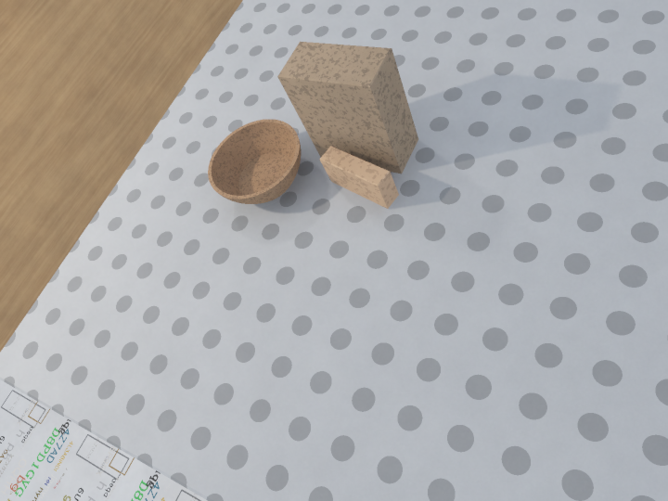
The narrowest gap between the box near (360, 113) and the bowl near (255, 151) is 0.01 m.
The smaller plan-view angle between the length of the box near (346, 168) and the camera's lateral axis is 40 degrees.
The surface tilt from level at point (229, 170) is 58 degrees.
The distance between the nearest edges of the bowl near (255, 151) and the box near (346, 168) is 0.02 m.
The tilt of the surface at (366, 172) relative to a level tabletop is 0 degrees.
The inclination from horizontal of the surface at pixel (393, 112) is 90 degrees.
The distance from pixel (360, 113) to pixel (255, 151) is 0.13 m.
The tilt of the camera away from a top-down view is 36 degrees.
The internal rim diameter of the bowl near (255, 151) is 0.08 m.
